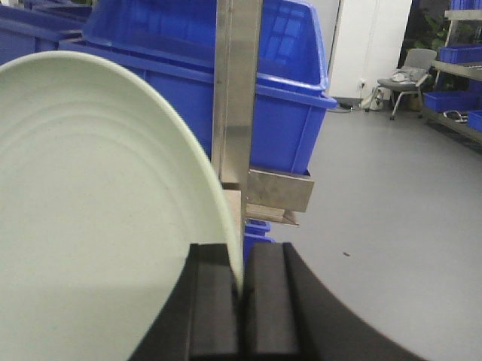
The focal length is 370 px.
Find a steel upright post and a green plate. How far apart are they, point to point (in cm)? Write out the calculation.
Steel upright post: pixel (237, 90), depth ≈ 57.1 cm
Green plate: pixel (99, 204), depth ≈ 16.4 cm
Difference in the image plane ≈ 14.7 cm
Depth difference = 57.1 − 16.4 = 40.7 cm
Straight-line distance = √(difference in the image plane² + depth difference²) = √(14.7² + 40.7²) = 43.3 cm
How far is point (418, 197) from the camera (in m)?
2.21
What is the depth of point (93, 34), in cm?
61.3
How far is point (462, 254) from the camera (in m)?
1.69
